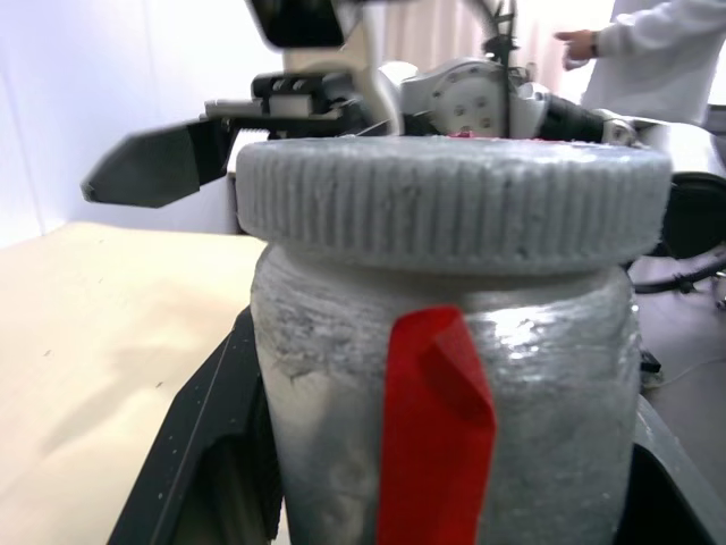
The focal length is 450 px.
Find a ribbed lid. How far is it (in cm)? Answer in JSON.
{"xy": [459, 212], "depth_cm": 5.4}
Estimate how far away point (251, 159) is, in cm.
6.3
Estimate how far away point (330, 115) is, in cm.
16.6
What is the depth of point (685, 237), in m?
0.281
